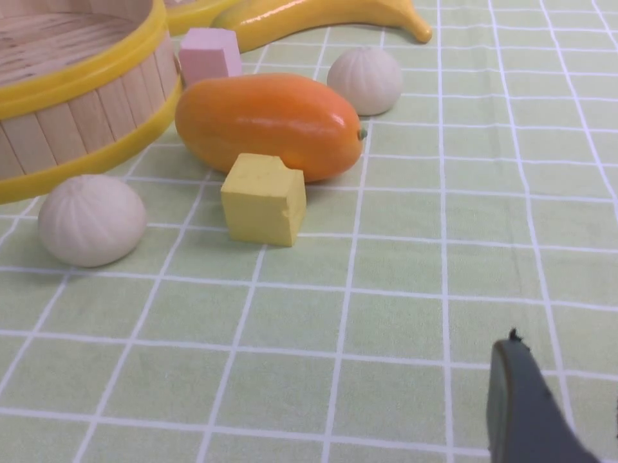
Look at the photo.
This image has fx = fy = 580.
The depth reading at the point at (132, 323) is 29 cm.
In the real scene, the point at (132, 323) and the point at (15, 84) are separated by 15 cm, point to point.
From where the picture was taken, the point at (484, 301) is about 28 cm away.
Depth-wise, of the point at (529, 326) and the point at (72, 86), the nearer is the point at (529, 326).
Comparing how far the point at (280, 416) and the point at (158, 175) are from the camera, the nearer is the point at (280, 416).
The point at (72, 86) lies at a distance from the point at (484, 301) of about 26 cm.
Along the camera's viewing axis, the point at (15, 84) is 34 cm out.
